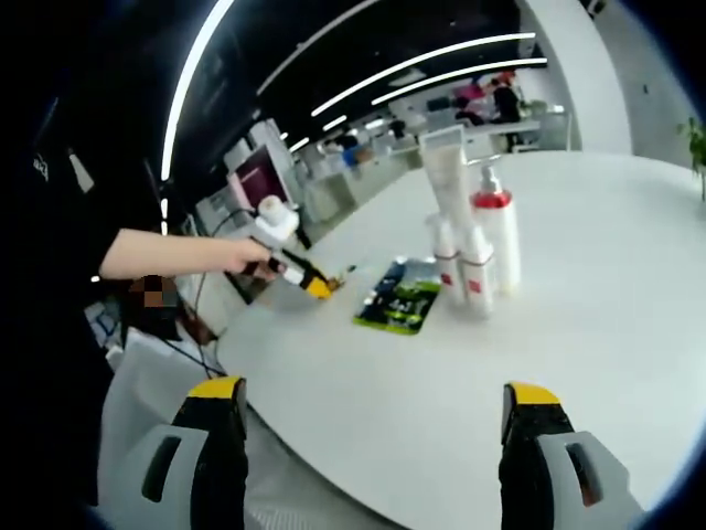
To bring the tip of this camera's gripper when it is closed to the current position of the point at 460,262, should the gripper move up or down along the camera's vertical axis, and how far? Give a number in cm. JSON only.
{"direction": "up", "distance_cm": 7.0}

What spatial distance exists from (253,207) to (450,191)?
2.661ft

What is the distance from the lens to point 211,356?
1.472ft

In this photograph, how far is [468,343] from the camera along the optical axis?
229 mm

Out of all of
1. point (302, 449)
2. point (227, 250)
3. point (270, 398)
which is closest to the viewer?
point (302, 449)

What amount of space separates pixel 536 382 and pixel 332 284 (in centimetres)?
38.6

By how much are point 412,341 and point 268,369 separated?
0.749ft

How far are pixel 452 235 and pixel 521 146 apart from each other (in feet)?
7.36

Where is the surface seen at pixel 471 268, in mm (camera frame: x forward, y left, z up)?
(210, -101, 7)

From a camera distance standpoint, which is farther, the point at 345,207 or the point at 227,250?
the point at 345,207

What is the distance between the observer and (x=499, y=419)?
149mm

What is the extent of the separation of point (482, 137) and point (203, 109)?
2.20 meters

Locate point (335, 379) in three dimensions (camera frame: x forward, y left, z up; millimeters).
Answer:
(265, 37, -125)

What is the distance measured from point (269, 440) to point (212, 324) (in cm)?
179.6

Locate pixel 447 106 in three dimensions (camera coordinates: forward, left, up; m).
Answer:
(2.909, -1.315, 2.773)

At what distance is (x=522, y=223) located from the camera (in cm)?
35.8

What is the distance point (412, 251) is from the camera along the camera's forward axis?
439 mm

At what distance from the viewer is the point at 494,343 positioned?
213 mm

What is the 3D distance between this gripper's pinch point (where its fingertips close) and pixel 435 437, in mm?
104

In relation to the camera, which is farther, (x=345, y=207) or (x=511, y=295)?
(x=345, y=207)

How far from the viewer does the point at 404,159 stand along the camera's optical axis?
2403mm

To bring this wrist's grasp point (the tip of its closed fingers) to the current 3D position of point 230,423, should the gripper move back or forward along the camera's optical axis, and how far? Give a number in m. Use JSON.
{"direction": "back", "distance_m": 0.064}

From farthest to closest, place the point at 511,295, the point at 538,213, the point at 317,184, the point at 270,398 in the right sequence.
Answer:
the point at 317,184
the point at 538,213
the point at 270,398
the point at 511,295

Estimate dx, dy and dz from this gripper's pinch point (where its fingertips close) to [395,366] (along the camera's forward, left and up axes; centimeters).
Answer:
(12.1, -2.1, -4.5)

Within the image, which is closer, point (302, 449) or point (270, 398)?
point (302, 449)

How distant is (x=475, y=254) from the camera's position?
19.9 cm

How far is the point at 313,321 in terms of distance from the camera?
38.5 centimetres
